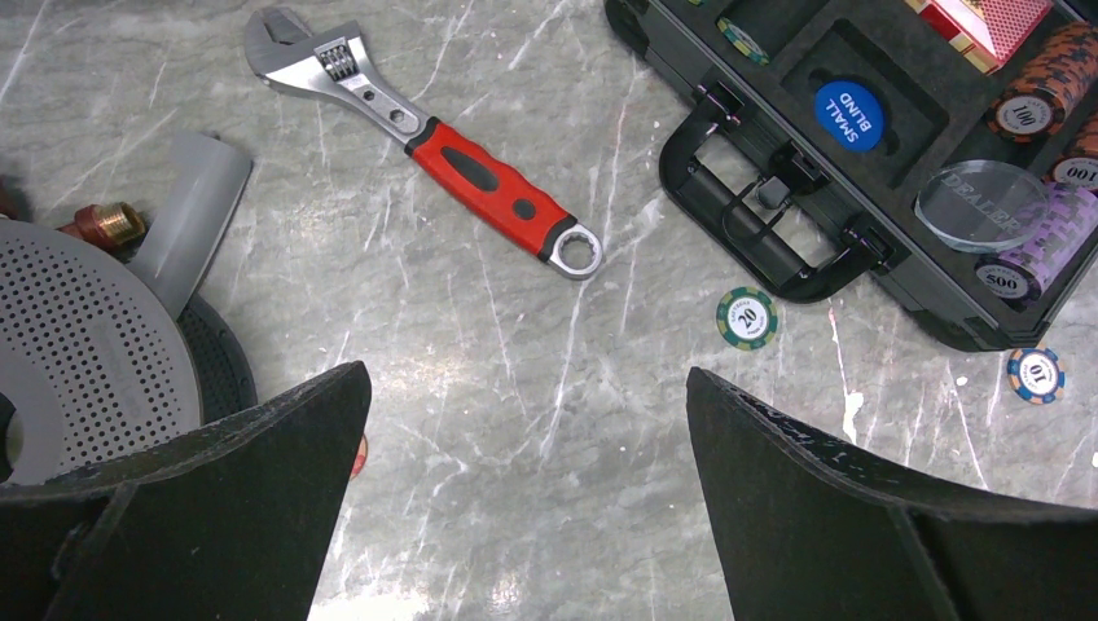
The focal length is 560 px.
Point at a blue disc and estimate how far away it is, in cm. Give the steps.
Pixel: (848, 106)
Endpoints: (824, 87), (879, 142)
Apparent span = sqrt((879 - 824)^2 + (142 - 87)^2) = 78 px
True span: about 4.8 cm
Depth = focal length * true span / apparent span = 560 * 4.8 / 78 = 34.5 cm
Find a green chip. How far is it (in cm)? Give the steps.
Pixel: (745, 309)
Endpoints: (747, 287), (747, 349)
Apparent span = 349 - 287 = 62 px
True span: about 3.9 cm
Depth = focal length * true span / apparent span = 560 * 3.9 / 62 = 35.2 cm
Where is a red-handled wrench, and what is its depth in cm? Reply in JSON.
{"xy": [310, 65], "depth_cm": 33.1}
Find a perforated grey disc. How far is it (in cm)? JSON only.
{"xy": [89, 330], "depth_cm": 24.5}
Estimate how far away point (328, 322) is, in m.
0.323
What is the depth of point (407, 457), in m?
0.317
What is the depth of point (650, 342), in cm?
34.4
